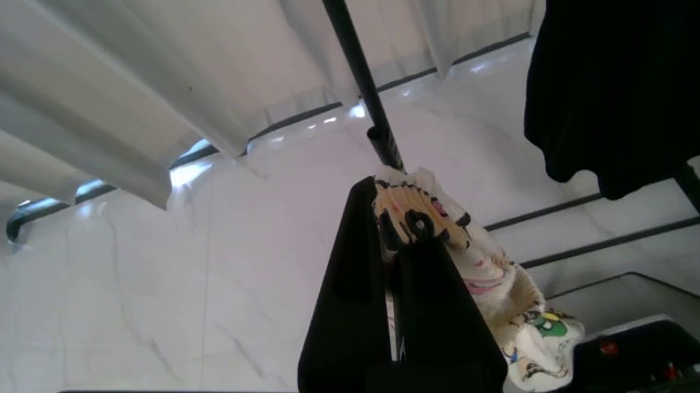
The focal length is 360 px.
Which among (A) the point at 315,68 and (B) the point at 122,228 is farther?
(B) the point at 122,228

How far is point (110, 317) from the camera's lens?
148.9 centimetres

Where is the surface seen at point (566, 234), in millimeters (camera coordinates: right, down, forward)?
(640, 111, 1064)

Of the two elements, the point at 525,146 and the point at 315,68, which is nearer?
the point at 525,146

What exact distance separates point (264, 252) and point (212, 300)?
10.47 inches

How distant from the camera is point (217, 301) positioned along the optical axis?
1355 mm

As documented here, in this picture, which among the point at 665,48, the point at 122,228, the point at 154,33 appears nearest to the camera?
the point at 665,48

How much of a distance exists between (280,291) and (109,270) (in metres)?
0.88

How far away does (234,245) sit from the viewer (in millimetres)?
1440

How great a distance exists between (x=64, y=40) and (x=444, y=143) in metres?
1.26

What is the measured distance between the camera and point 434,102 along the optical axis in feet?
4.65

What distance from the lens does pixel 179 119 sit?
1356mm

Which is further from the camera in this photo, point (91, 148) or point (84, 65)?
point (91, 148)

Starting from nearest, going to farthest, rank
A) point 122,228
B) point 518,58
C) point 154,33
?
1. point 154,33
2. point 518,58
3. point 122,228

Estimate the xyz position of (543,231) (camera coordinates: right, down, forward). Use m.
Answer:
(0.583, 0.107, 1.087)

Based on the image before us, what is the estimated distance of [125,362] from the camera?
1.37 meters

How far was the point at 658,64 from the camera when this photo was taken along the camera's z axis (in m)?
0.42

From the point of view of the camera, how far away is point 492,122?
130.1 centimetres

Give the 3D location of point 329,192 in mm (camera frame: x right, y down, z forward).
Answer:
(-78, -18, 1399)

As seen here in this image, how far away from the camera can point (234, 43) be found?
4.101 ft

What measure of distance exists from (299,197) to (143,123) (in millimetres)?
714

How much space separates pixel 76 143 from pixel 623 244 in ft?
6.02

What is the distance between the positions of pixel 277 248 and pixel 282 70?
2.248 ft
